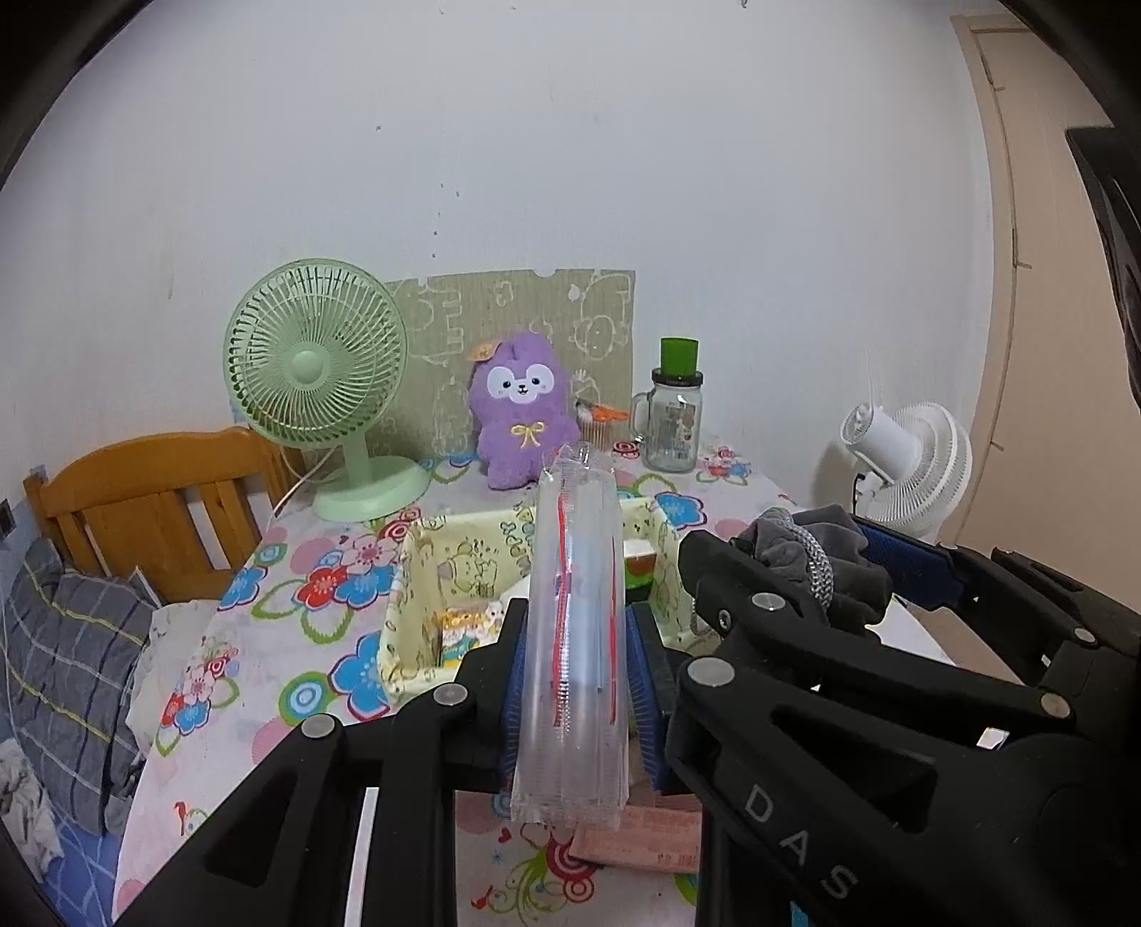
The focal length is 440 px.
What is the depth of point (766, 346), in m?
0.706
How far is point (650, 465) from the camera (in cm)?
62.6
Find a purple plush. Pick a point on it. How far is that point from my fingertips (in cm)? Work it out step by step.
Where the fingertips would meet: pixel (574, 613), depth: about 13.1 cm
Purple plush: pixel (520, 391), depth: about 56.9 cm
Forward = object depth - fingertip depth = 56.9 - 13.1 = 43.8 cm
Right of the fingertips: about -7.1 cm
Down from the fingertips: about -17.8 cm
Distance = sqrt(forward^2 + right^2 + down^2) = sqrt(43.8^2 + (-7.1)^2 + (-17.8)^2) = 47.8 cm
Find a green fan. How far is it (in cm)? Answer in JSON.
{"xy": [314, 349], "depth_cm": 36.8}
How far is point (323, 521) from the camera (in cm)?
51.2
